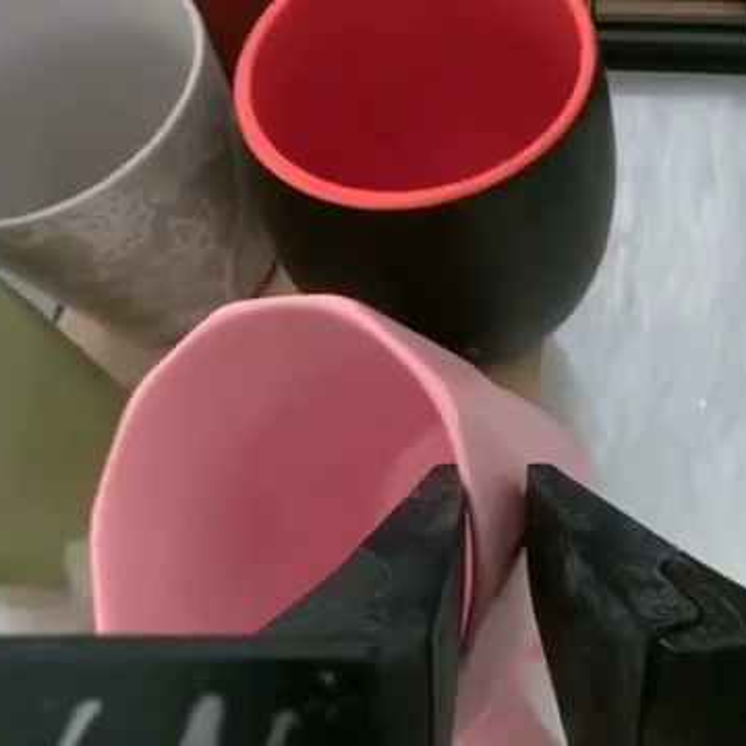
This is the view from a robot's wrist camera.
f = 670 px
The fingertips would draw level with the pink mug seen at 276,477 after a forward move of 38 mm.
Compared with the jaws, the pink mug seen at 276,477 is off to the left.
